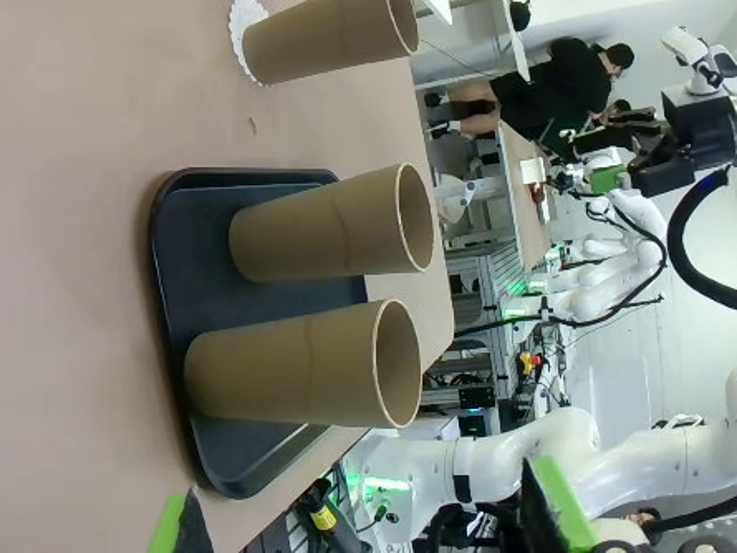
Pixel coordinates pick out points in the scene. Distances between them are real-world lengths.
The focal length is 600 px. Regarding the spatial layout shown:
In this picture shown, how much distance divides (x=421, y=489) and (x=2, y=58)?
825 mm

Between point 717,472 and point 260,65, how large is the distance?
0.802 meters

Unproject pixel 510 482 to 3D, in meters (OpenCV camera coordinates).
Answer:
(0.216, 0.314, 0.859)

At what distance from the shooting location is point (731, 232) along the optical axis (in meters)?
3.552

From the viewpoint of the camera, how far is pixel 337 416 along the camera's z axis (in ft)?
1.238

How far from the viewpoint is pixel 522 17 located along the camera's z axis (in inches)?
129.27

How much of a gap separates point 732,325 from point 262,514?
405.7 cm

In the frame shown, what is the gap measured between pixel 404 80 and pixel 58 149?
0.812 m

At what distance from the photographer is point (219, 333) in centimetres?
42.5

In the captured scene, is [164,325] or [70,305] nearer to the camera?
[70,305]

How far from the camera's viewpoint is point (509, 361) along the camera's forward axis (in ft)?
10.842

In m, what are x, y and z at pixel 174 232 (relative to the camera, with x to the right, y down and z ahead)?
(-0.145, -0.032, 0.434)

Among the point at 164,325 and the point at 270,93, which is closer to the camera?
the point at 164,325

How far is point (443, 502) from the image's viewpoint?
918 millimetres

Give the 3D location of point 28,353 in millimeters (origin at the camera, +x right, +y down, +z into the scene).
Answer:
(-195, 45, 305)

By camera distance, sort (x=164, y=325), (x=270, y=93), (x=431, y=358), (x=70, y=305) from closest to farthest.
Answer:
1. (x=70, y=305)
2. (x=164, y=325)
3. (x=270, y=93)
4. (x=431, y=358)

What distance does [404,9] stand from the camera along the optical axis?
53.0 centimetres

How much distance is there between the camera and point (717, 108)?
0.501 meters

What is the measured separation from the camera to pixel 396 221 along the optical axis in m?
0.425

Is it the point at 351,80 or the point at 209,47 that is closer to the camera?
the point at 209,47

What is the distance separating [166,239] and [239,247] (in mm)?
77

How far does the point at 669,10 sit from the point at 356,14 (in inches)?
131.25

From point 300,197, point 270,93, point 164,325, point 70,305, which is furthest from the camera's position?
point 270,93
